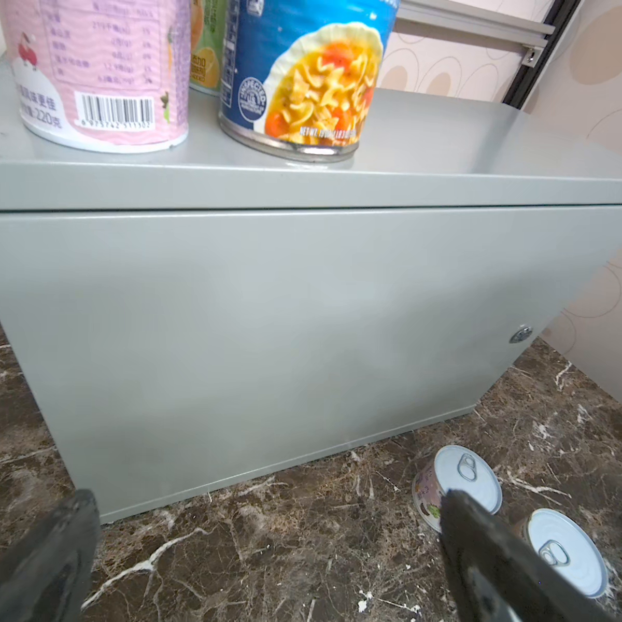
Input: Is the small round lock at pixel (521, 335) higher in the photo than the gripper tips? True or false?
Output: True.
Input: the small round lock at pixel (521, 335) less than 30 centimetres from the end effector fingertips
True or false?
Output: False
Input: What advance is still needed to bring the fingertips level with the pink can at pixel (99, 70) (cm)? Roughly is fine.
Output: Ignoring sideways offset, the pink can at pixel (99, 70) is ahead of the fingertips along the gripper's pointing direction by 9 centimetres.
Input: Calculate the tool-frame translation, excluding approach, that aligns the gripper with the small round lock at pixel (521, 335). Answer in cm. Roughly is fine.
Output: The sideways and vertical offset from the gripper's axis to the small round lock at pixel (521, 335) is 30 centimetres right and 12 centimetres down.
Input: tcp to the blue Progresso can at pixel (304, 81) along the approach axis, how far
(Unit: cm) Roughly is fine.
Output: The forward offset of the blue Progresso can at pixel (304, 81) from the gripper's fingertips along the tool axis is 12 centimetres.
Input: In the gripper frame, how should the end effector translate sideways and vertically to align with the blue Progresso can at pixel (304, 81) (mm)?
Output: In the tool frame, pointing the fingers straight at the blue Progresso can at pixel (304, 81) calls for a shift of 18 millimetres right and 104 millimetres up.
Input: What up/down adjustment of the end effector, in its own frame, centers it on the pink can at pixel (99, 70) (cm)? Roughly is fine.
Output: The up/down offset of the pink can at pixel (99, 70) from the tool axis, in the gripper's own frame, is 10 centimetres up.
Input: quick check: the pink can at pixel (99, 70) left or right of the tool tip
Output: Horizontally, the pink can at pixel (99, 70) is offset from the gripper to the left.
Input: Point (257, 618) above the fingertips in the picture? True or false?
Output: False.
